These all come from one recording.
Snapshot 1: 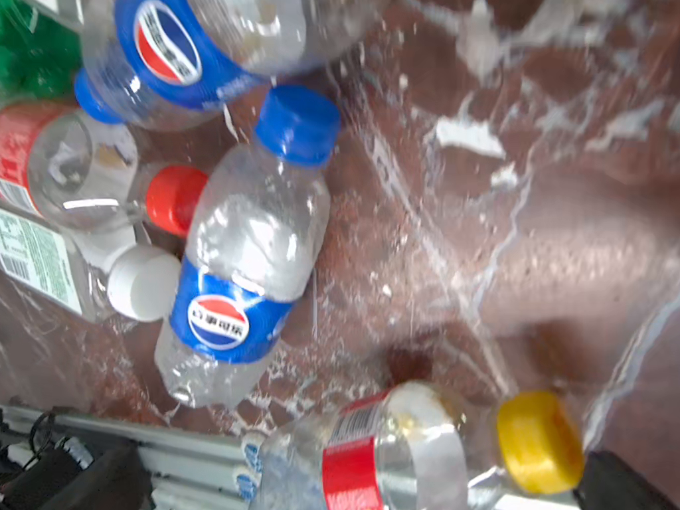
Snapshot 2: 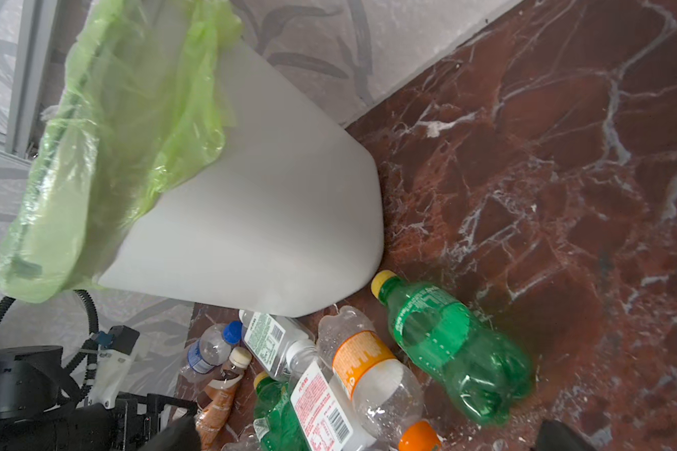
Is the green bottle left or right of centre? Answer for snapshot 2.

right

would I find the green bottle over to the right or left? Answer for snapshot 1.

left

